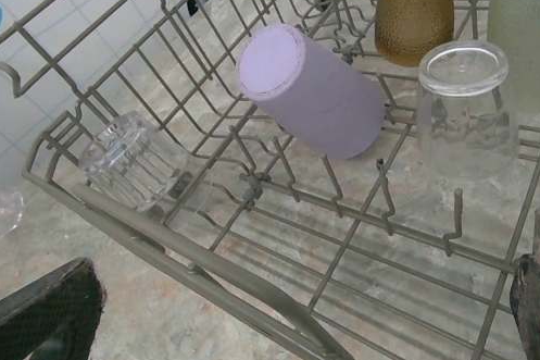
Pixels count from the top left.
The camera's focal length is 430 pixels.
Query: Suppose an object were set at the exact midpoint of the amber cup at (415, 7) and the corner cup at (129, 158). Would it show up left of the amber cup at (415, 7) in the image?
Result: yes
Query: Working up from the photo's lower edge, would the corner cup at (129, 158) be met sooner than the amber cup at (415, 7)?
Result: yes
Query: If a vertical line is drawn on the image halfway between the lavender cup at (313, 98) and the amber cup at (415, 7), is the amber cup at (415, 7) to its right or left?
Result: right
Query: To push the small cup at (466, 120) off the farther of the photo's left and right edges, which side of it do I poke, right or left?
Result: right
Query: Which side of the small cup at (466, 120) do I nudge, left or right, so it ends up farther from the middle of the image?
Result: left
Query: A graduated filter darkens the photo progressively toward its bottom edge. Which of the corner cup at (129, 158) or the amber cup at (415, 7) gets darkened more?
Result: the corner cup
